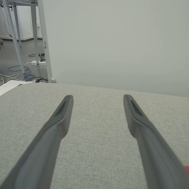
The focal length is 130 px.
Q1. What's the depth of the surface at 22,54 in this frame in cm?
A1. ~207.5cm.

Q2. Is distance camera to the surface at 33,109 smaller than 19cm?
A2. No.

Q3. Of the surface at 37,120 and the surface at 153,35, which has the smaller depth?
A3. The surface at 37,120.

